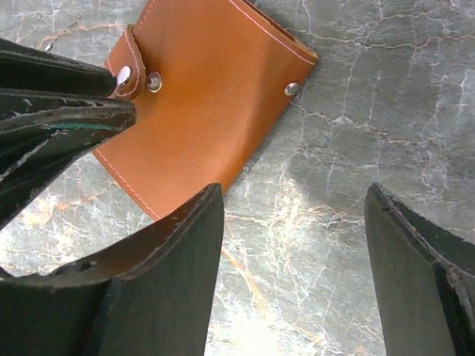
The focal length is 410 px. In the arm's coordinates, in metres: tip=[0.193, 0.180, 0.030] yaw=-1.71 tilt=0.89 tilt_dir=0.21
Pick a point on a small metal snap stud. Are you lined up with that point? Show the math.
Small metal snap stud: at (154, 78)
Going straight down, the gripper lands at: (318, 180)
Error right in the picture ~ -0.070 m
Error up in the picture ~ 0.044 m
Picture right, in the arm's axes = (cos(yaw), sin(yaw)) = (cos(-1.71), sin(-1.71)) = (-0.139, -0.990)
Picture up, in the arm's axes = (-sin(yaw), cos(yaw)) = (0.990, -0.139)
Move = error right * picture right + error up * picture up = -0.070 * (-0.139, -0.990) + 0.044 * (0.990, -0.139) = (0.053, 0.063) m
Target = tip + move = (0.193, 0.180) + (0.053, 0.063) = (0.246, 0.243) m
Length of the move = sqrt(0.053**2 + 0.063**2) = 0.082 m
Lined up (within 0.02 m)? 0.082 >= 0.02, so no
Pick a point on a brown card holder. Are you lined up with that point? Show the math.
Brown card holder: at (231, 64)
Going straight down, the gripper lands at: (318, 180)
Error right in the picture ~ -0.032 m
Error up in the picture ~ 0.049 m
Picture right, in the arm's axes = (cos(yaw), sin(yaw)) = (cos(-1.71), sin(-1.71)) = (-0.139, -0.990)
Picture up, in the arm's axes = (-sin(yaw), cos(yaw)) = (0.990, -0.139)
Move = error right * picture right + error up * picture up = -0.032 * (-0.139, -0.990) + 0.049 * (0.990, -0.139) = (0.053, 0.025) m
Target = tip + move = (0.193, 0.180) + (0.053, 0.025) = (0.246, 0.205) m
Length of the move = sqrt(0.053**2 + 0.025**2) = 0.059 m
Lined up (within 0.02 m)? 0.059 >= 0.02, so no
